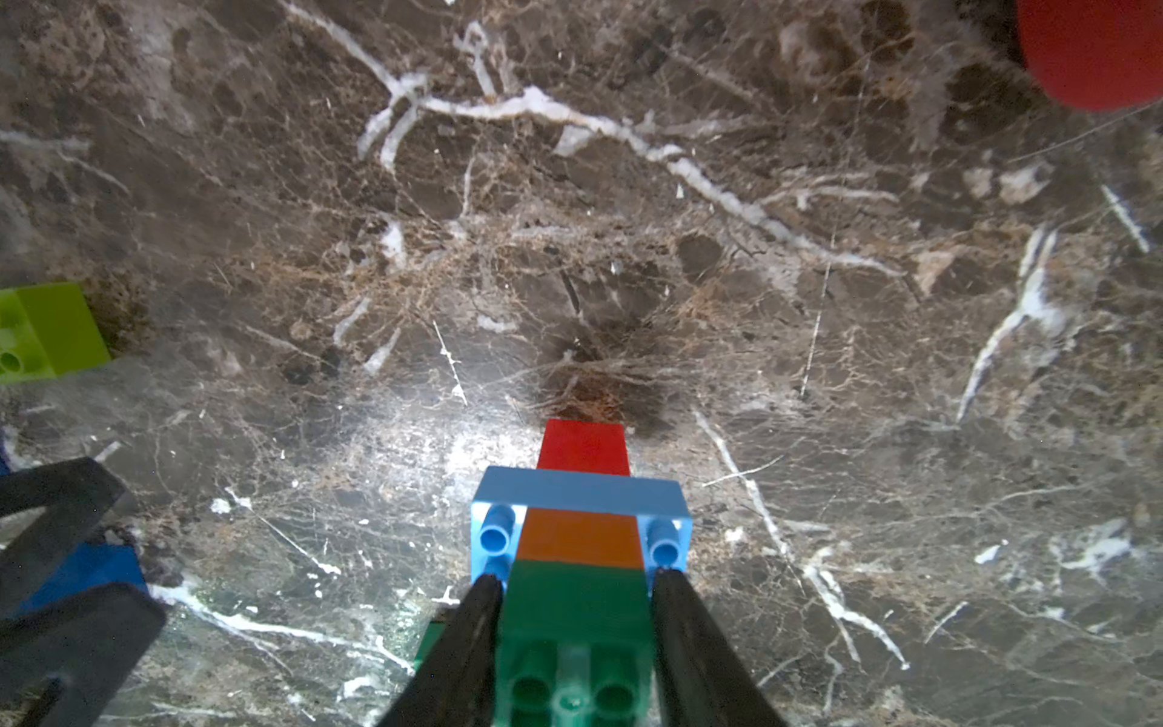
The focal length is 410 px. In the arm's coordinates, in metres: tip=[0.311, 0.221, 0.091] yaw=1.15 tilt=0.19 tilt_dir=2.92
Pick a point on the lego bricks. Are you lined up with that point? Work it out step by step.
Lego bricks: pixel (579, 534)
Where the gripper would land: (582, 593)
Error right in the image ≈ -0.001 m
Error up in the image ≈ 0.006 m
Image right, in the arm's axes = (cos(yaw), sin(yaw)) = (cos(1.15), sin(1.15)) = (0.408, 0.913)
Image up, in the arm's axes = (-sin(yaw), cos(yaw)) = (-0.913, 0.408)
Move = error right · image right + error up · image up = -0.001 · (0.408, 0.913) + 0.006 · (-0.913, 0.408) = (-0.006, 0.002) m
Goal = tip + move = (0.311, 0.221) + (-0.006, 0.002) = (0.305, 0.223) m
Distance to move = √((-0.006)² + 0.002²) = 0.006 m
Lined up (within 0.02 m)? 0.006 < 0.02, so yes
